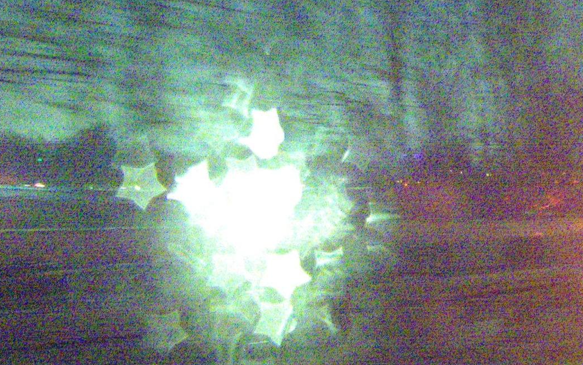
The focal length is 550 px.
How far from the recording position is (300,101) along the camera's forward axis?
8.66 meters

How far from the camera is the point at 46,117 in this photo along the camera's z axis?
11945 mm

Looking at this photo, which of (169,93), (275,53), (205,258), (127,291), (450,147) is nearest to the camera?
(205,258)

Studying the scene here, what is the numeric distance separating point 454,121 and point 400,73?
10.8 feet

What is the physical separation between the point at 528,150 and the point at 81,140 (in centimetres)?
961

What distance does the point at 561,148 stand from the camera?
12626 mm

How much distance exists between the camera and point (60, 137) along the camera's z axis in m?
12.5

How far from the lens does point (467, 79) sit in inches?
507

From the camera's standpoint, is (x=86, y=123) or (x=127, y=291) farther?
(x=127, y=291)

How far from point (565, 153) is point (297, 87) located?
8.00 meters

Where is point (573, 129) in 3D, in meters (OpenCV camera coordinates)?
(5.74, -1.04, 10.94)

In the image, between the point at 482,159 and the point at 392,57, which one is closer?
the point at 392,57

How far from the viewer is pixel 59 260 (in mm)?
3255

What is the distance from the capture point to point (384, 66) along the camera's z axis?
954 centimetres

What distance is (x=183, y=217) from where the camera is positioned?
11.9 ft

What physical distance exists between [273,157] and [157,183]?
8.74 m

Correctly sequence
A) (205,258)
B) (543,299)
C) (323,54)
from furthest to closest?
(323,54) > (543,299) > (205,258)

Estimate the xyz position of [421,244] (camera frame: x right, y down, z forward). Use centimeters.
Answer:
(108, 50, 453)

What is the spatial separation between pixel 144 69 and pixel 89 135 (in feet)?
8.86

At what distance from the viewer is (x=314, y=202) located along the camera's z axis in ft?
45.4

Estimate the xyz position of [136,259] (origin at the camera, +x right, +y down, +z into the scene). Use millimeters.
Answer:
(-943, 454, 3445)

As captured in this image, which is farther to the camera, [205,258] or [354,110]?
[354,110]

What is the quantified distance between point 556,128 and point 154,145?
29.1 ft
